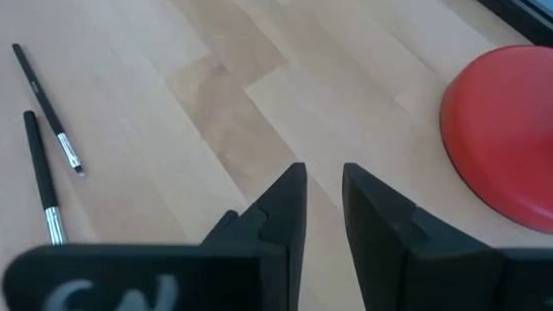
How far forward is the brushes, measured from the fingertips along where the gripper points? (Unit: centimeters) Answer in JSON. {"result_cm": 13.7}
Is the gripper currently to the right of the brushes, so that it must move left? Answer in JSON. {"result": true}
